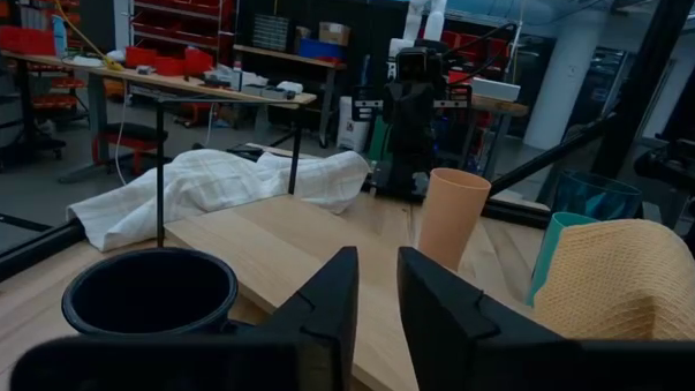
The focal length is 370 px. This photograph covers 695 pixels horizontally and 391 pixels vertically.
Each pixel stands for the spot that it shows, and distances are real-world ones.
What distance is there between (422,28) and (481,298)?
266.7cm

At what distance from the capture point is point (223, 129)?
463.4cm

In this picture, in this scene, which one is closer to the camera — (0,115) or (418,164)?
(418,164)

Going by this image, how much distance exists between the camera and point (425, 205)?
502mm

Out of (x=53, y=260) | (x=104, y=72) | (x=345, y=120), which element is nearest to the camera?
(x=53, y=260)

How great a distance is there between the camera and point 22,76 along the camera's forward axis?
2.739 meters

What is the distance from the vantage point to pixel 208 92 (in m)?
2.326

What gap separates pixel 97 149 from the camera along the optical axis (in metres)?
2.928

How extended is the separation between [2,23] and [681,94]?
23.043 feet

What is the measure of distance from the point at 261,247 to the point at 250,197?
6.40 inches

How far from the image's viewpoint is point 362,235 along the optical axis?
471 mm

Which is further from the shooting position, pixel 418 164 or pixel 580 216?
pixel 418 164

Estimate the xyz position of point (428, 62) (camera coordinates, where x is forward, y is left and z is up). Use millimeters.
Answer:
(584, -126, 206)

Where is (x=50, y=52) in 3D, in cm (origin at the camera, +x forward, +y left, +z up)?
(254.9, 203.1, 97.6)

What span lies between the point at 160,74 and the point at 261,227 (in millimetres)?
2612

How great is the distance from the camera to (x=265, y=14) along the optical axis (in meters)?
4.951

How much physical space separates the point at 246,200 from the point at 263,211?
6.7 cm

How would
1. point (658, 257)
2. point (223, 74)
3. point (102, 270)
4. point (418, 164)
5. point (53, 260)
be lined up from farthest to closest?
point (223, 74), point (418, 164), point (53, 260), point (102, 270), point (658, 257)

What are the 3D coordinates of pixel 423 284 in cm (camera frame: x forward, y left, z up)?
(7.9, -1.6, -1.9)

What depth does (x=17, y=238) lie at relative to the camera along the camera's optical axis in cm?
196.0

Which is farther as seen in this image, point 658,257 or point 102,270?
point 102,270

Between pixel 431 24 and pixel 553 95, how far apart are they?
3.596 m

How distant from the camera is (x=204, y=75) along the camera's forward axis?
2.696 metres
